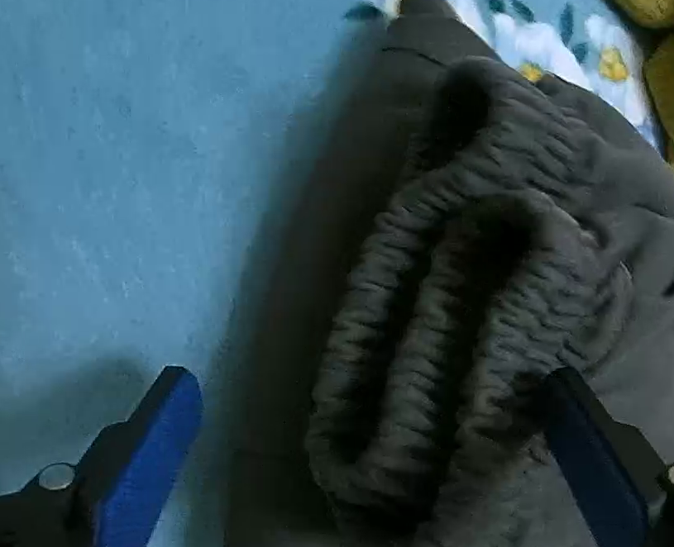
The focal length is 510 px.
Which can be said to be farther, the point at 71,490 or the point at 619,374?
the point at 619,374

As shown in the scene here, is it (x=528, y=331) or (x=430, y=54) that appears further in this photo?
(x=430, y=54)

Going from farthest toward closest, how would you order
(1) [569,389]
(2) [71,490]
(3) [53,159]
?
(3) [53,159]
(1) [569,389]
(2) [71,490]

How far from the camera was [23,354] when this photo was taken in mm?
121

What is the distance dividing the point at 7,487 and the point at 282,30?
0.557 feet

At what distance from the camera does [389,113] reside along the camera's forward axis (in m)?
0.152

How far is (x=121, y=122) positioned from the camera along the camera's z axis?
0.430 ft

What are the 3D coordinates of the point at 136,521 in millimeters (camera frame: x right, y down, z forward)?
(-37, 46, 79)

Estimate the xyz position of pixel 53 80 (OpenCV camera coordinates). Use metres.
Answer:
(-0.082, -0.053, 0.120)

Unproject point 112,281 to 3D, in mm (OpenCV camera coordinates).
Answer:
(-63, 3, 133)

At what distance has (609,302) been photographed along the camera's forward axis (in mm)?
115

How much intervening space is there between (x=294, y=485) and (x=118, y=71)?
13.2 cm

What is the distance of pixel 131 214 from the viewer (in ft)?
0.443

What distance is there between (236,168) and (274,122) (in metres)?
0.020

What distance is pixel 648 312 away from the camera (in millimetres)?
125

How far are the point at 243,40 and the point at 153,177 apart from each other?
0.053 metres

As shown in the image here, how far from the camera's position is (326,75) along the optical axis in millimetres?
162

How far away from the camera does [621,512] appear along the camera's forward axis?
70 mm

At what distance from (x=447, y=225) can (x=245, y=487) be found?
9.8cm

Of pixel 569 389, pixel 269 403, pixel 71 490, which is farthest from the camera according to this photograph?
pixel 269 403

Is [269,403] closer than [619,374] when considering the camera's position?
No

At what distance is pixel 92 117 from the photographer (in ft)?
0.415

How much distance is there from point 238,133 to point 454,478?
0.114 m
